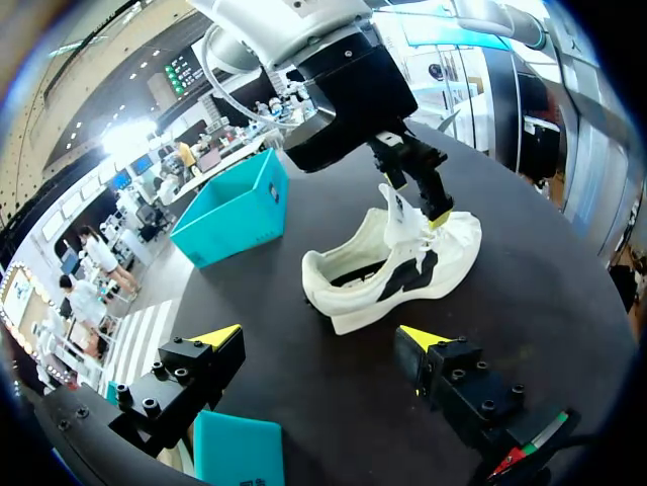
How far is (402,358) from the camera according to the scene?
0.096 m

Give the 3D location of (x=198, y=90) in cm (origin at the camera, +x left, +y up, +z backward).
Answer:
(379.0, 486.3, -443.6)

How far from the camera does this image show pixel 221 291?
45.6 cm

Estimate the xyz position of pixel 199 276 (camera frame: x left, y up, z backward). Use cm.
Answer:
(34.7, -8.2, -53.7)

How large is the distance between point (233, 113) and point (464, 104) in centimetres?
572.1

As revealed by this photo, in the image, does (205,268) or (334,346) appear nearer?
(334,346)

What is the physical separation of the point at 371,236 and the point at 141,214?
578.1 cm

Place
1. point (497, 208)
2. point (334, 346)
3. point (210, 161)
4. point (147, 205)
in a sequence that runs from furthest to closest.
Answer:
point (147, 205), point (210, 161), point (497, 208), point (334, 346)

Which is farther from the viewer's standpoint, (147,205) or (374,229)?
(147,205)

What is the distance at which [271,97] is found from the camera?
4.812m

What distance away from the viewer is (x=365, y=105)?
0.123m

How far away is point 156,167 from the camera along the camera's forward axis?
4328 millimetres

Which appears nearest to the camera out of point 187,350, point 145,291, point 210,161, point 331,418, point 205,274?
point 187,350

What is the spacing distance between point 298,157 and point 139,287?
414.0cm

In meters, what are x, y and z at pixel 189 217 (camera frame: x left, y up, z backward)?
(0.420, 0.099, -0.585)

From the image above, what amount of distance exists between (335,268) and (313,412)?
20.3 centimetres

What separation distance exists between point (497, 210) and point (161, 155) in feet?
23.203

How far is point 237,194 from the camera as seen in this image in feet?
2.643

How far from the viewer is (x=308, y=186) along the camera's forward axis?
66.6cm

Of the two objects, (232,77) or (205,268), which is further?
(232,77)

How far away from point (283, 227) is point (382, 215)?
0.321m

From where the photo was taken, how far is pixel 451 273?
0.824ft

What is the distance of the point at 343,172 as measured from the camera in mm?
650
